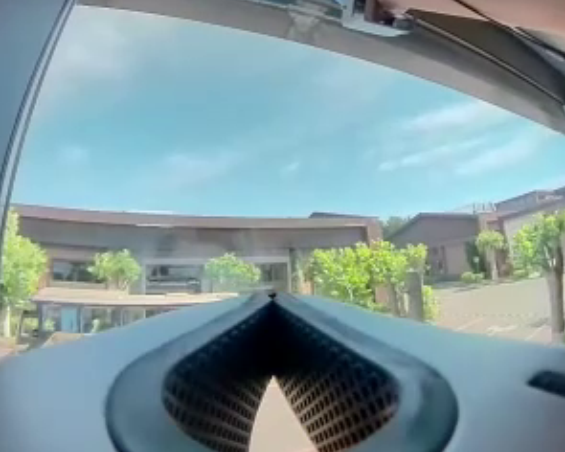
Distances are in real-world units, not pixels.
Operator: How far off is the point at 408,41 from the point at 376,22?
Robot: roughly 37.4 cm
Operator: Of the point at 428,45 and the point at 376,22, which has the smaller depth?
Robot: It looks like the point at 376,22 is nearer.
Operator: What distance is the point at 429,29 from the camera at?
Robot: I'd say 50.3 cm.
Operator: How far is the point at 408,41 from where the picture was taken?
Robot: 53.2 cm.
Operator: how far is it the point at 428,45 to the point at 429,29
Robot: Close to 4.7 cm.
